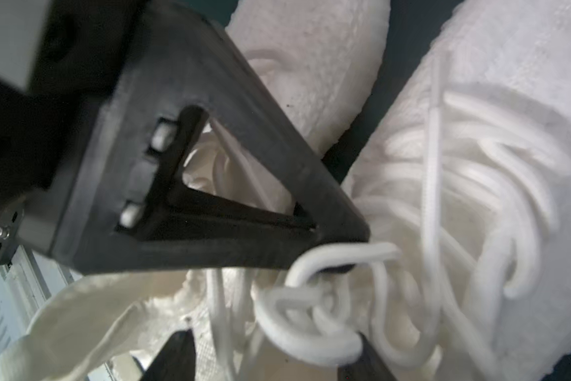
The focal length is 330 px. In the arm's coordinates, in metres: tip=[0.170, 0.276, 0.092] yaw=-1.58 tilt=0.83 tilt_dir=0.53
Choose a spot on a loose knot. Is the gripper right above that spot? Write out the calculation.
Loose knot: pixel (314, 315)
Spot straight below the gripper: (267, 349)
Gap right in the picture ~ 0.017 m
Gap up in the picture ~ 0.011 m
Picture right, in the arm's axes = (cos(yaw), sin(yaw)) = (cos(-1.58), sin(-1.58)) = (-0.009, -1.000)
Picture up, in the arm's axes = (-sin(yaw), cos(yaw)) = (1.000, -0.009)
Move = gap right * picture right + gap up * picture up = 0.017 * (-0.009, -1.000) + 0.011 * (1.000, -0.009) = (0.011, -0.017) m
Goal = tip + move = (0.170, 0.276) + (0.011, -0.017) = (0.181, 0.259) m
Length of the move = sqrt(0.011**2 + (-0.017)**2) = 0.02025 m
Lined up (within 0.02 m)? 0.02025 >= 0.02, so no
